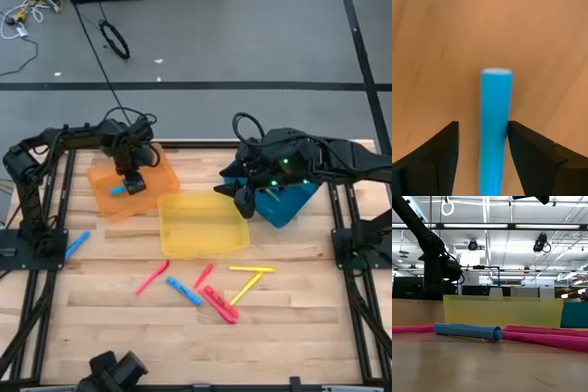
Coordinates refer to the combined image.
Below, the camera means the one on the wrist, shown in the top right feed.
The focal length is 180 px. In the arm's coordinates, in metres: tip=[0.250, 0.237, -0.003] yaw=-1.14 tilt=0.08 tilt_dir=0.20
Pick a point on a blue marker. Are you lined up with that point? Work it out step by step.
Blue marker: at (496, 109)
Spot straight below the gripper: (485, 130)
Gap right in the picture ≈ 0.006 m
Gap up in the picture ≈ 0.015 m
Picture right, in the arm's axes = (cos(yaw), sin(yaw)) = (cos(-1.14), sin(-1.14)) = (0.418, -0.909)
Picture up, in the arm's axes = (-sin(yaw), cos(yaw)) = (0.909, 0.418)
Move = gap right × picture right + gap up × picture up = 0.006 × (0.418, -0.909) + 0.015 × (0.909, 0.418) = (0.016, 0.001) m
Goal = tip + move = (0.250, 0.237) + (0.016, 0.001) = (0.266, 0.238) m
Length of the move = √(0.016² + 0.001²) = 0.016 m
Lined up (within 0.02 m)? 0.016 < 0.02, so yes
